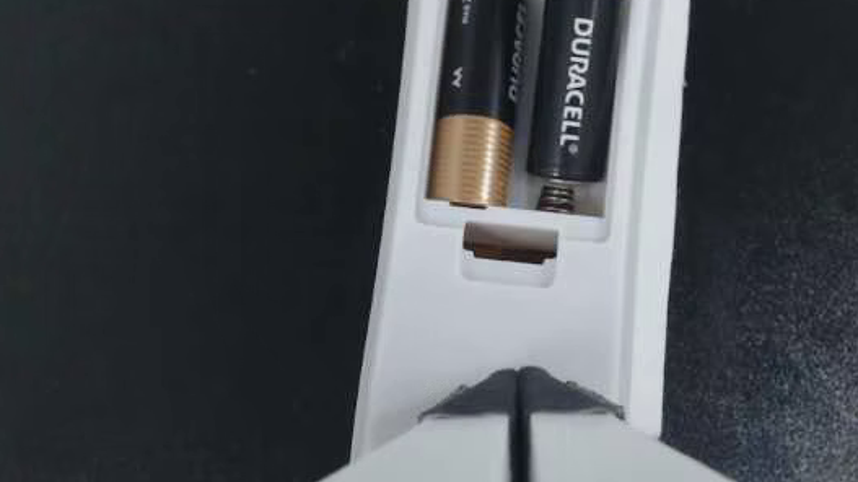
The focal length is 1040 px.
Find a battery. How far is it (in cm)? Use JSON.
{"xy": [481, 69], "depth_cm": 17.3}
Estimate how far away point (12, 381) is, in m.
0.20
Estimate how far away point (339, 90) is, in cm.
21.0
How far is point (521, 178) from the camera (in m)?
0.18
